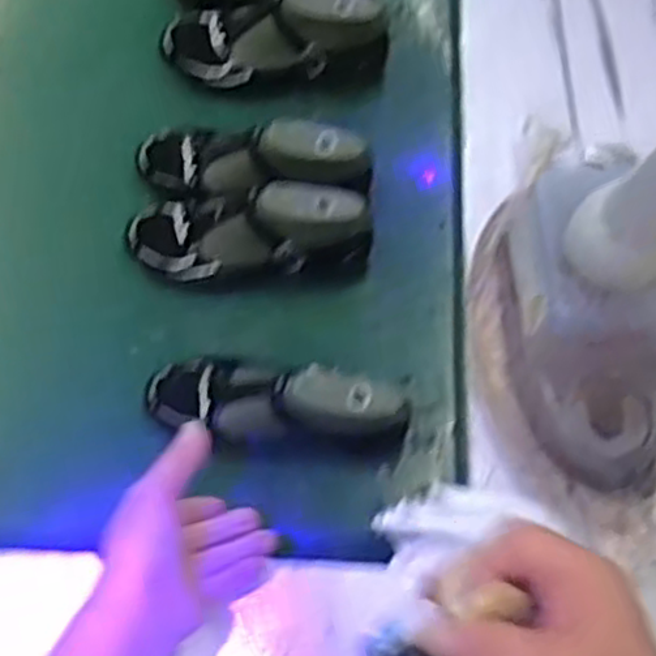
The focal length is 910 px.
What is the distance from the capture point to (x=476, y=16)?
84.7cm

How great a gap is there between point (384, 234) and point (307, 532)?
0.938 ft

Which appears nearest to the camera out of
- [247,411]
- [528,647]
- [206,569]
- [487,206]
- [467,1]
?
[528,647]

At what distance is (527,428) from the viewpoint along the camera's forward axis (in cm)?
68.6

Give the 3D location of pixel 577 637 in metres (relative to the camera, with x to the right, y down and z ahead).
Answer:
(0.105, 0.130, 0.384)

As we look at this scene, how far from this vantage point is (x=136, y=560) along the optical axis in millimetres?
514

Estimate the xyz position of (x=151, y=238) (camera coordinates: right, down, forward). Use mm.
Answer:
(-152, -78, 785)

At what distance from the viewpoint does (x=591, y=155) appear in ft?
2.64

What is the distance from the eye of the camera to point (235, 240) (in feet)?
2.49

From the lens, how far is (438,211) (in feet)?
2.77

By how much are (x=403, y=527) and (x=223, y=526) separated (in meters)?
0.13

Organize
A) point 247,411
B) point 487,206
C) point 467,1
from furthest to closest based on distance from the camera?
point 467,1, point 487,206, point 247,411

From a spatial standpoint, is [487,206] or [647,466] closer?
[647,466]

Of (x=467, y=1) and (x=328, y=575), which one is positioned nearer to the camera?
(x=328, y=575)

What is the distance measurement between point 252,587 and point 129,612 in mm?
170

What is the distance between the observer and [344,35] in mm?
830

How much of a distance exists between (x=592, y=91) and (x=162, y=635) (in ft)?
1.93

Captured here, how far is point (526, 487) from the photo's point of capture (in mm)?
666

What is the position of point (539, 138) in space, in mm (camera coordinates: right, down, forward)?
(171, -153, 748)

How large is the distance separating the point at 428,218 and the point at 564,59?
0.18 meters

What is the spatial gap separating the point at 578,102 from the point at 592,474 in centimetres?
33.2

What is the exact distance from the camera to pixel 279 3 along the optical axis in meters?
0.82

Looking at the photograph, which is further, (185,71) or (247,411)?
(185,71)
